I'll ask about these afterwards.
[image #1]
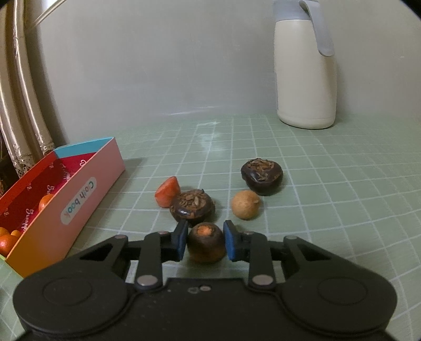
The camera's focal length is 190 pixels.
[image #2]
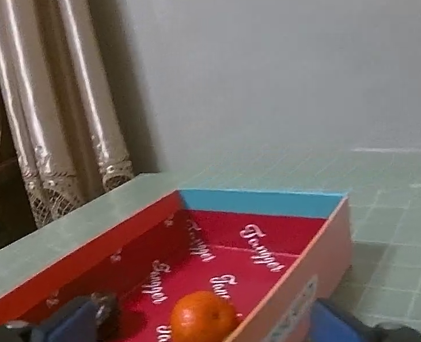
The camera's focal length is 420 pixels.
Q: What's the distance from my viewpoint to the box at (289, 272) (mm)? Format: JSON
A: {"result_mm": 227}
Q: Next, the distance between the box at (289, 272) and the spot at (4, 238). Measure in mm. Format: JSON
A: {"result_mm": 798}
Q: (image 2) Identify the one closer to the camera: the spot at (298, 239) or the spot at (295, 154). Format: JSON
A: {"result": "spot at (298, 239)"}
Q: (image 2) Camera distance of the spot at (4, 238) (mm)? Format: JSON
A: {"result_mm": 850}
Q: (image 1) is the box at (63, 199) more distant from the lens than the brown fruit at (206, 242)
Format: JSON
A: {"result": true}
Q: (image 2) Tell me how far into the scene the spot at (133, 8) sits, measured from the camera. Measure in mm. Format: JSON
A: {"result_mm": 725}
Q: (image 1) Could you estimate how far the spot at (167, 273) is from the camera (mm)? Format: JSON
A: {"result_mm": 143}
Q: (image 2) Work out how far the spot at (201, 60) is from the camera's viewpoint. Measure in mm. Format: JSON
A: {"result_mm": 674}
